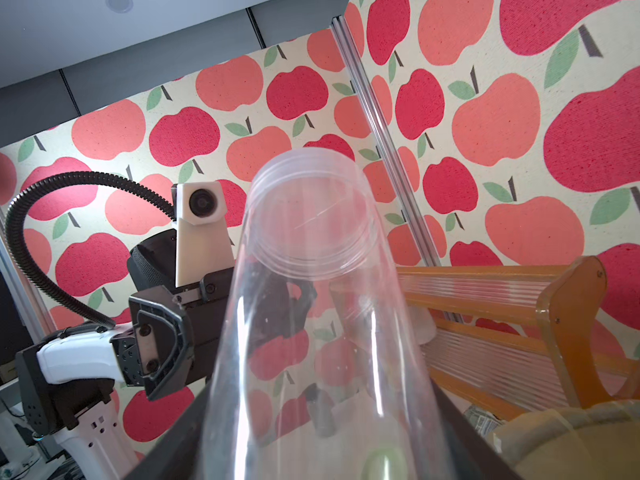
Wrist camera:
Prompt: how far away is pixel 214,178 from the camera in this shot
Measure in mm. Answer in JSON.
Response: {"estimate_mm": 758}

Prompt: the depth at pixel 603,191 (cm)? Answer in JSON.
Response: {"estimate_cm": 38.4}

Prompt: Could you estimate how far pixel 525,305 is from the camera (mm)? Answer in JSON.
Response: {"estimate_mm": 271}

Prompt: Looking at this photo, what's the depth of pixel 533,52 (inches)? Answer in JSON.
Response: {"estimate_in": 15.7}

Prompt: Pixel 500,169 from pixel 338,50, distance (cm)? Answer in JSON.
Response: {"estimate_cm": 60.0}

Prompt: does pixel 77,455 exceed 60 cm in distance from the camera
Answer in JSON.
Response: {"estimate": false}

